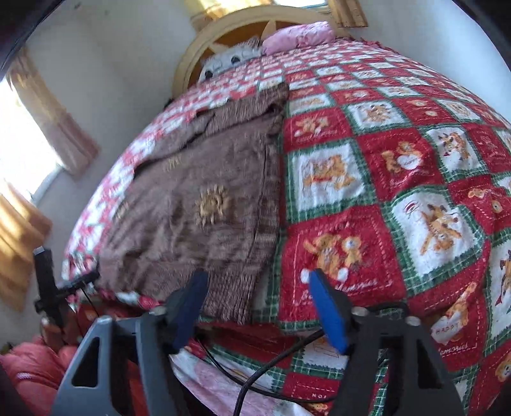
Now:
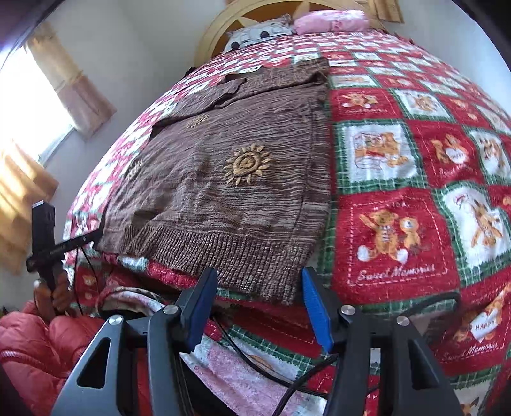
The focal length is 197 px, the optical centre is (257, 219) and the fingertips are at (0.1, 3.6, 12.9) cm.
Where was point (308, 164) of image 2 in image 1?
[259, 200]
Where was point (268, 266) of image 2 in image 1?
[227, 294]
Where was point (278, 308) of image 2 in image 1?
[243, 327]
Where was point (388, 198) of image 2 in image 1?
[333, 221]
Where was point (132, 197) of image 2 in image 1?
[121, 239]
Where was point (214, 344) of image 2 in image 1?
[199, 361]
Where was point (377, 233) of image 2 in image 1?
[319, 256]
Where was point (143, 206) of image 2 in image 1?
[131, 248]
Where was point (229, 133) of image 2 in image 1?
[198, 175]
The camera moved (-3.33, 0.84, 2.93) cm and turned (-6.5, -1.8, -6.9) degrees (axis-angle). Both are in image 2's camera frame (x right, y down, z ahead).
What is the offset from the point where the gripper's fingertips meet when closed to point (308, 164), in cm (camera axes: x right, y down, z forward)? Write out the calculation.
Match in image 1: (259, 200)
Lens distortion: small
Corrected for the turn = (259, 200) rotated by (6.5, 1.8, 6.9) degrees = (269, 178)
Disparity in x = 269 - 308 = -39 px
Pixels from centre = 269 - 257 = 12 px
Depth = (focal length · move right - pixels from centre · move ahead) / disparity = (197 · (-3.33) - 12 · 2.93) / (-39) = (-656.01 - 35.16) / (-39) = -691.17 / (-39) = 17.7 cm
Right of the camera ≈ 4.8 cm
Down from the camera ≈ -5.3 cm
From the fingertips = (right, down, depth) - fingertips = (4.8, -5.3, 17.7) - (0.1, 3.6, 12.9) = (4.7, -8.9, 4.8) cm
Would the fingertips close on that exact spot? no
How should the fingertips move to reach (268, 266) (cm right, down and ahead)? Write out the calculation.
Match in image 1: (227, 294)
Lens distortion: small
Corrected for the turn = (227, 294) rotated by (6.5, 1.8, 6.9) degrees = (227, 266)
Disparity in x = 227 - 268 = -41 px
Pixels from centre = 227 - 257 = -30 px
Depth = (focal length · move right - pixels from centre · move ahead) / disparity = (197 · (-3.33) - (-30) · 2.93) / (-41) = (-656.01 - (-87.9)) / (-41) = -568.11 / (-41) = 13.9 cm
Right of the camera = (x - centre x) · depth / focal length = (268 - 257) · 13.9 / 197 = 0.8 cm
Down from the camera = (y - centre y) · depth / focal length = (266 - 219) · 13.9 / 197 = 3.3 cm
From the fingertips = (right, down, depth) - fingertips = (0.8, 3.3, 13.9) - (0.1, 3.6, 12.9) = (0.7, -0.3, 1.0) cm
Would the fingertips close on that exact spot? maybe
